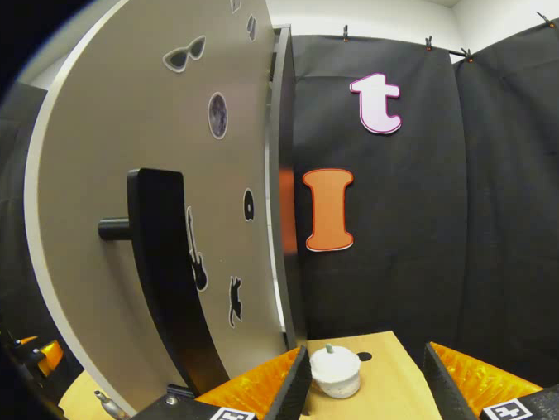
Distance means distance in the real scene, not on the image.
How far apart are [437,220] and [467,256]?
0.808 feet

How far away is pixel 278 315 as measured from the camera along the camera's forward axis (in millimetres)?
403

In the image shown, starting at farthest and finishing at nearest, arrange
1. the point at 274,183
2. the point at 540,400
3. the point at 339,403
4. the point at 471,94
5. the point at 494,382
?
the point at 471,94
the point at 339,403
the point at 274,183
the point at 494,382
the point at 540,400

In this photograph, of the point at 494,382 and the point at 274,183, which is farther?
the point at 274,183

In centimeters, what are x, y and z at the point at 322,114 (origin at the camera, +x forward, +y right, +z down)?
(82.1, 12.5, -35.8)

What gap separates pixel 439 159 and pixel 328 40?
67.4 centimetres

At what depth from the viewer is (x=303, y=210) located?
845 mm

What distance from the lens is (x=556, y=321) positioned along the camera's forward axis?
1.194 ft

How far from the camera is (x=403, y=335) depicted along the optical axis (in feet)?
2.733

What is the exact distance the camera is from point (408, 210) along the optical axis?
2.668 ft

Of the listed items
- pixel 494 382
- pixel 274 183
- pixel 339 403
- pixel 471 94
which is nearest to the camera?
pixel 494 382

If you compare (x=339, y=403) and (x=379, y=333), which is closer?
(x=339, y=403)

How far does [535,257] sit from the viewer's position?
494 mm

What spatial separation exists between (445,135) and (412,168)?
8.19 inches

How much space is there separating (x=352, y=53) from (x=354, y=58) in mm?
29

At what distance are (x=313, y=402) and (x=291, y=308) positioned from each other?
1.264 ft

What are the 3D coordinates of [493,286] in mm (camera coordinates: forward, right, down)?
(667, 732, 304)

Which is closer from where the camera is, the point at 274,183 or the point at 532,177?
the point at 274,183

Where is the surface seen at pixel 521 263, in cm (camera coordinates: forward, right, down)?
(55.0, 73.5, 18.1)

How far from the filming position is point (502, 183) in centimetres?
65.1

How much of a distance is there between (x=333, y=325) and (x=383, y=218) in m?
0.473

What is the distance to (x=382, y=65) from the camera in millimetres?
802

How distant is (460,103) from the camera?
0.800m
